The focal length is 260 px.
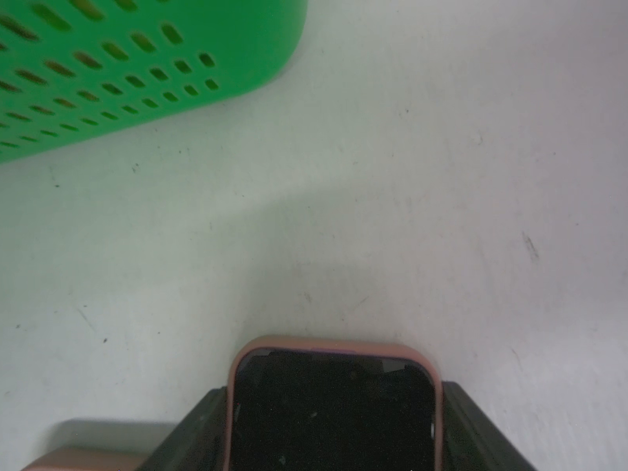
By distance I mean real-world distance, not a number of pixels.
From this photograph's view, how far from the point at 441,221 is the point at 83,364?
0.154 m

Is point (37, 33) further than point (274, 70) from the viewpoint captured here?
No

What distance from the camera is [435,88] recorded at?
4.41 inches

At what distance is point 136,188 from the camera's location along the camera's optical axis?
109 mm

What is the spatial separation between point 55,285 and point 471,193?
17.4 cm

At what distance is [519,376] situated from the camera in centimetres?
10.0

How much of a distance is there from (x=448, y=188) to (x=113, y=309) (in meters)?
0.144

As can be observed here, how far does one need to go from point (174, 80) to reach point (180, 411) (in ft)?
0.375

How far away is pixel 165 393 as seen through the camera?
0.100 m

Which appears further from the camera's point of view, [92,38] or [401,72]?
[401,72]

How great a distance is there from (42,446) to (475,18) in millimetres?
241

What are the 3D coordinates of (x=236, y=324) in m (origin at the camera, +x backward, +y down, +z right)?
(-0.103, 0.033, -0.031)

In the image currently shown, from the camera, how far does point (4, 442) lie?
3.89 inches

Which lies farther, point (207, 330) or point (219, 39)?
point (207, 330)

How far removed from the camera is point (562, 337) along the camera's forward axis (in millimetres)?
101

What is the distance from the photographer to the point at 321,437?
90 millimetres

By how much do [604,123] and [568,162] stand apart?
2.1 cm

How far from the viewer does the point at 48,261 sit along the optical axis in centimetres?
10.6

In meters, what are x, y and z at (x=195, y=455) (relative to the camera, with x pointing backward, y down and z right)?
(-0.066, 0.054, -0.031)

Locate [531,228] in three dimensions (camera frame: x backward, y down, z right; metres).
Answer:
(-0.106, -0.003, 0.083)

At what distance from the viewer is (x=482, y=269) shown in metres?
0.104
